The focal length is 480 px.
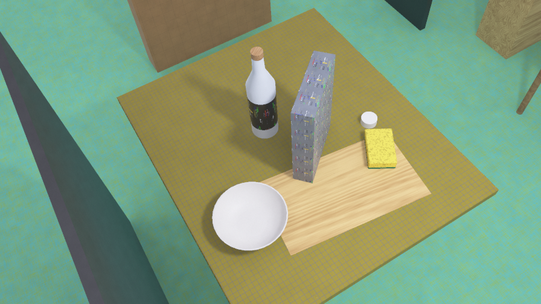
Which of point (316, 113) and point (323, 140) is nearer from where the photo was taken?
point (316, 113)

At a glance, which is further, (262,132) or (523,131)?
(523,131)

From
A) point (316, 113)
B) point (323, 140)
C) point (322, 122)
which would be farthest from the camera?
point (323, 140)

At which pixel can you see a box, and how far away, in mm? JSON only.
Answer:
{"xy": [312, 116], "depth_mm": 1043}

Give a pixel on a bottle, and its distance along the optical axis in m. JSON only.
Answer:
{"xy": [261, 97], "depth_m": 1.217}

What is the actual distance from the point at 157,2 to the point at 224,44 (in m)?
0.49

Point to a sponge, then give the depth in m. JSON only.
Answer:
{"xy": [380, 148], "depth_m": 1.288}

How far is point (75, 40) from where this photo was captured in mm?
2663

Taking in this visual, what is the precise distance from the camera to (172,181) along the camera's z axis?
1304 mm

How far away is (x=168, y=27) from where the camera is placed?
2312 millimetres

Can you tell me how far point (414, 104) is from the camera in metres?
2.28

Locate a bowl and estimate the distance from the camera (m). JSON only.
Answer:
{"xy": [250, 216], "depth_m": 1.227}

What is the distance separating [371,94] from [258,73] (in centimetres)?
41.7

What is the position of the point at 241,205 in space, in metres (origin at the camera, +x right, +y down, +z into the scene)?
(-0.073, 0.138, 1.241)

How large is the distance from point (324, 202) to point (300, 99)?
12.10 inches

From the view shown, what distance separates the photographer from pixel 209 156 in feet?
4.40

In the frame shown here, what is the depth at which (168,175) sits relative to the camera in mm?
1315

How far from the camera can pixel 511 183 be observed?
202.2cm

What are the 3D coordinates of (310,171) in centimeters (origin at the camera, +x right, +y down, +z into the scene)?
(10.0, 5.0, 122.8)

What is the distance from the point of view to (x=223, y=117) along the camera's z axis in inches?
55.69

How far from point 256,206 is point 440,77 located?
4.936 feet
